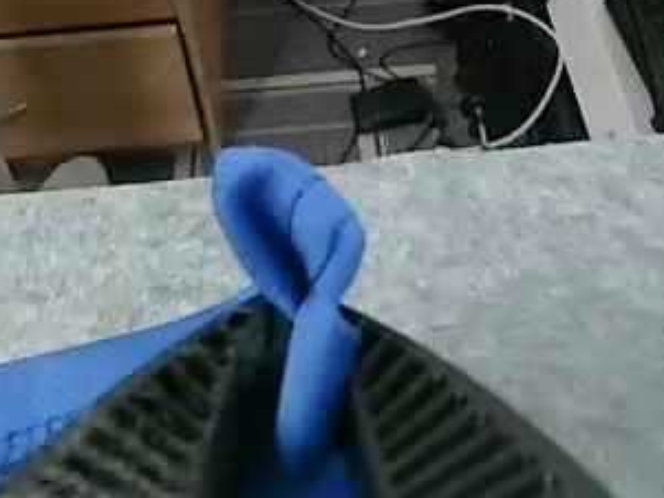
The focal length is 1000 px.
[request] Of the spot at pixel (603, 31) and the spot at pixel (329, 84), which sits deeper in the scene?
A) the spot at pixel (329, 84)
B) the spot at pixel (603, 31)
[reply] A) the spot at pixel (329, 84)
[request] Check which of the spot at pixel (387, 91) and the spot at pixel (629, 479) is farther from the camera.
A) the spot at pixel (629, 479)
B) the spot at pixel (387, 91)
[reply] B) the spot at pixel (387, 91)
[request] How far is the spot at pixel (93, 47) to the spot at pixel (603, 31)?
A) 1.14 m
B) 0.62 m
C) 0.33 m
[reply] B) 0.62 m
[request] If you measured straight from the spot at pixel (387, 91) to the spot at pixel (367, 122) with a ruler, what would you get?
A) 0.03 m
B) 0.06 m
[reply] B) 0.06 m
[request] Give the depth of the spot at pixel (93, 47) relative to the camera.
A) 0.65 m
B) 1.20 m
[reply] B) 1.20 m
